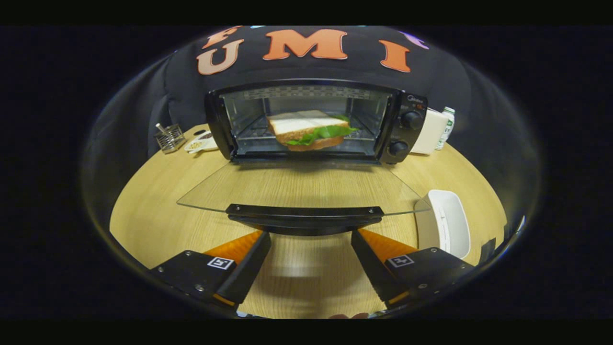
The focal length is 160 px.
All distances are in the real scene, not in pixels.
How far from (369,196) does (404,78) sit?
28.48 inches

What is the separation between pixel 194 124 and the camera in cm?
79.5

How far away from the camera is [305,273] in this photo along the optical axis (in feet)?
0.485

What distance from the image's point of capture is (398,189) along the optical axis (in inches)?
10.57

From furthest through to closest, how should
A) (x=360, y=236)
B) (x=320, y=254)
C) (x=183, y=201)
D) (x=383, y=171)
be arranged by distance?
(x=383, y=171) → (x=183, y=201) → (x=320, y=254) → (x=360, y=236)

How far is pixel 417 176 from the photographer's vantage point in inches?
12.08

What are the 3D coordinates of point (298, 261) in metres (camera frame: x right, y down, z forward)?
(-0.015, 0.112, 0.160)

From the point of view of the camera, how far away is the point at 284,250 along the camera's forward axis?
17.2 cm

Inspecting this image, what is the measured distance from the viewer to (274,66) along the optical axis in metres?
0.523

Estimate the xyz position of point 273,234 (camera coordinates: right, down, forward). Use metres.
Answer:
(-0.049, 0.083, 0.190)

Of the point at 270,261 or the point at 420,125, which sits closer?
the point at 270,261

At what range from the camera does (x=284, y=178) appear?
0.937 feet

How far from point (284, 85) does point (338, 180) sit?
212mm

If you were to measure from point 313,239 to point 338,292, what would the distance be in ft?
0.282

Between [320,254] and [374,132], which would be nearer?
[320,254]

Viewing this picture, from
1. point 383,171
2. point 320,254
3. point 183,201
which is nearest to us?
point 320,254

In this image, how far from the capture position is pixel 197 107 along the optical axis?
0.691 metres

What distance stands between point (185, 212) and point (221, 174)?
123 mm

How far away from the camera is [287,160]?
0.317 m

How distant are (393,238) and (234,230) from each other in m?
0.227

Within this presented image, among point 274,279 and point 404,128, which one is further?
point 404,128

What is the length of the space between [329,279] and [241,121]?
0.367 meters

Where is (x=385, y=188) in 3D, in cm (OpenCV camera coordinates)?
(14.1, 2.1, 27.0)
